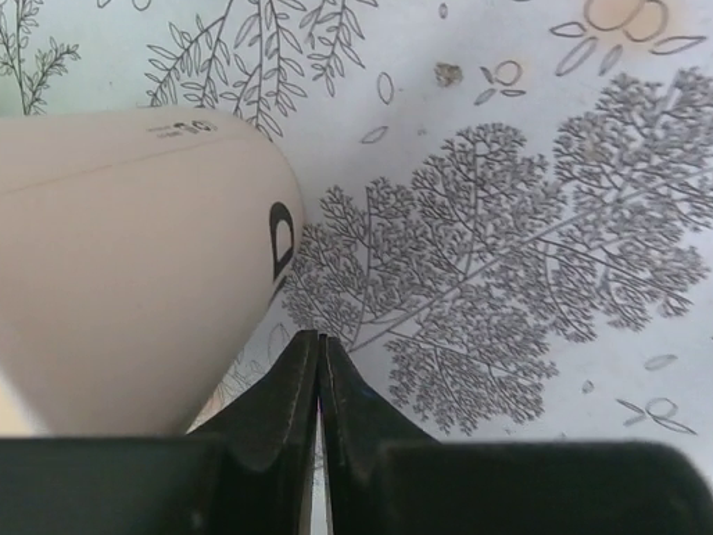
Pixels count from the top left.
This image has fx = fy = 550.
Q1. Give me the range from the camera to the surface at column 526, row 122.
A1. Approximately 5.3 inches

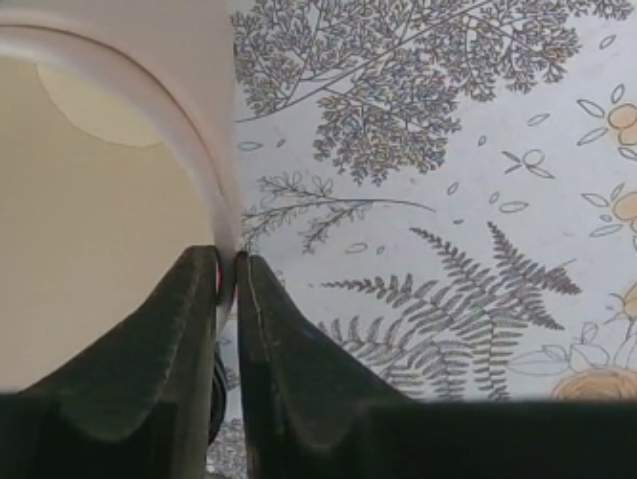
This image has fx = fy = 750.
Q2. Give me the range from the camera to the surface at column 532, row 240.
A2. Approximately 11.5 inches

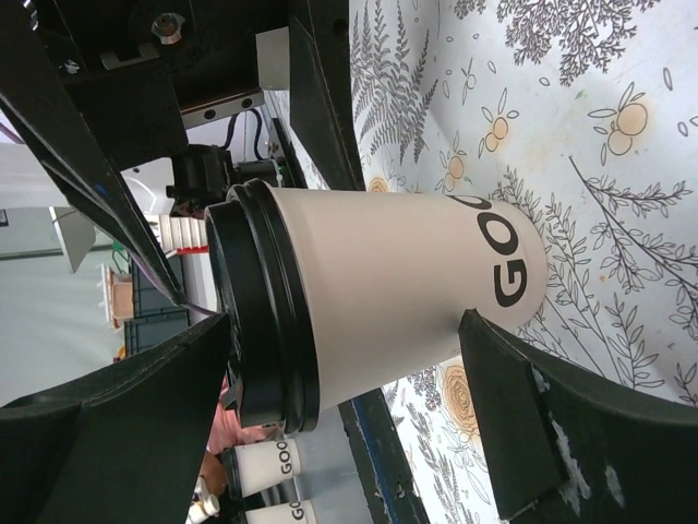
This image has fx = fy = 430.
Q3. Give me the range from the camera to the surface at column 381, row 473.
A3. Approximately 14.9 inches

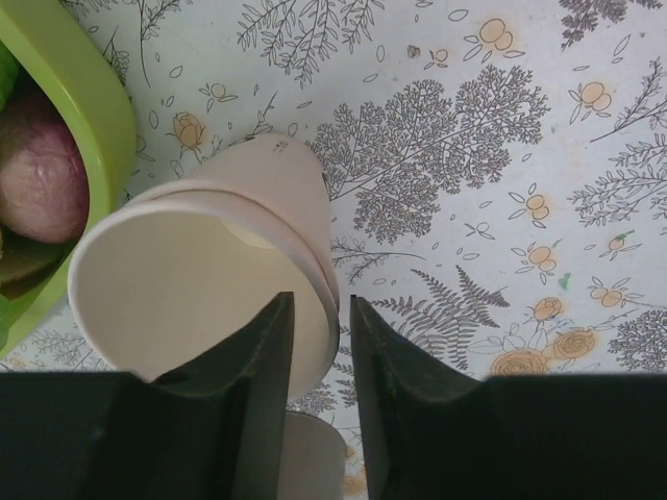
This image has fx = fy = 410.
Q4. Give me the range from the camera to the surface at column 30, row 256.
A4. Approximately 8.8 inches

